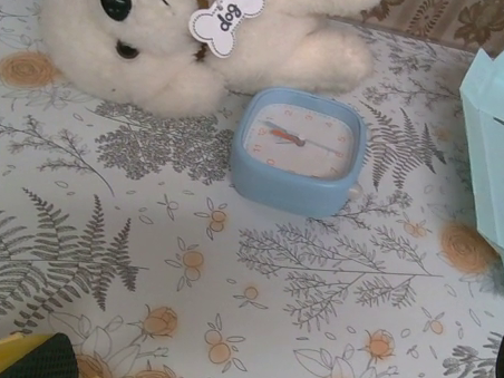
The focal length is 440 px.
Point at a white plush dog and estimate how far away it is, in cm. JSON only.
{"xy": [195, 15], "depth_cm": 27.8}
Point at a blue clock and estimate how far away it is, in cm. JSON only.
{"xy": [299, 151], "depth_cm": 31.2}
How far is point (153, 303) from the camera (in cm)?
25.9
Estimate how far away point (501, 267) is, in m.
0.347
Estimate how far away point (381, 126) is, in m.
0.401
